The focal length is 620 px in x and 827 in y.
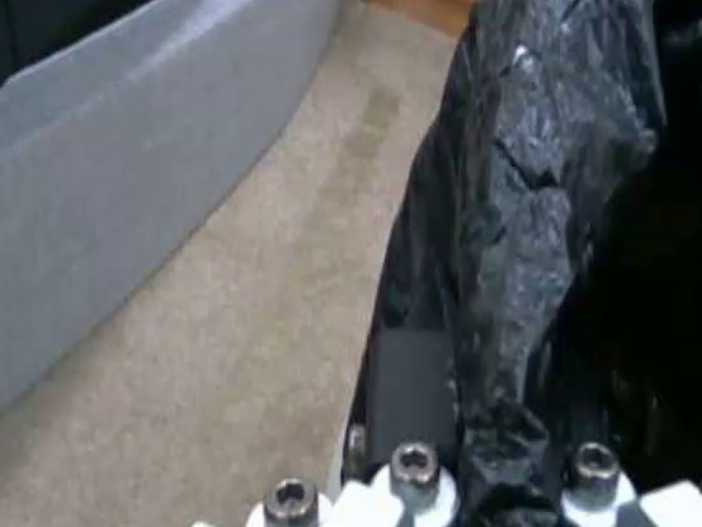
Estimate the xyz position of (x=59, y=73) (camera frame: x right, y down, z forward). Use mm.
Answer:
(-208, -102, 472)

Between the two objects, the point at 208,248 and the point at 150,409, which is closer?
the point at 150,409

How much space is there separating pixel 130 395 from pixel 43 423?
0.067 m

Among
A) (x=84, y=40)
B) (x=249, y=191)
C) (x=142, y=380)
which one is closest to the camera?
(x=84, y=40)

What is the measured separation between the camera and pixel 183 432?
53.6 cm

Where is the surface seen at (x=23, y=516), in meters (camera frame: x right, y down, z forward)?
(-0.242, 0.141, 0.473)

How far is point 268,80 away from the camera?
0.713 meters

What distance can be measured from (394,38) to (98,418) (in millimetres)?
668

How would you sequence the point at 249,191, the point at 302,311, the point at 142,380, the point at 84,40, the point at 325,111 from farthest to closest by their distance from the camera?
1. the point at 325,111
2. the point at 249,191
3. the point at 302,311
4. the point at 142,380
5. the point at 84,40

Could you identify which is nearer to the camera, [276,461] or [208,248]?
[276,461]

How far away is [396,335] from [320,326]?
0.531 meters

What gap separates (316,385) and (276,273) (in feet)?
0.392

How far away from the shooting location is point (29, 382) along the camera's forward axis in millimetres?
527

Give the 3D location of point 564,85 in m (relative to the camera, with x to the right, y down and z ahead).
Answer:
(0.039, -0.025, 0.113)

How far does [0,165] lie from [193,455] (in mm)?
217

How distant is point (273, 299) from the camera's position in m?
0.645

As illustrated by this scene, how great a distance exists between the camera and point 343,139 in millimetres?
833

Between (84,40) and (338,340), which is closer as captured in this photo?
(84,40)

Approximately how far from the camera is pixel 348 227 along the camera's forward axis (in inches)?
28.73

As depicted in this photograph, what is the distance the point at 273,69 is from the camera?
0.714m

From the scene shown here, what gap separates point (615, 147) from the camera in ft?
0.371

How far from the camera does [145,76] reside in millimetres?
523

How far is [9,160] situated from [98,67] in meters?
0.093
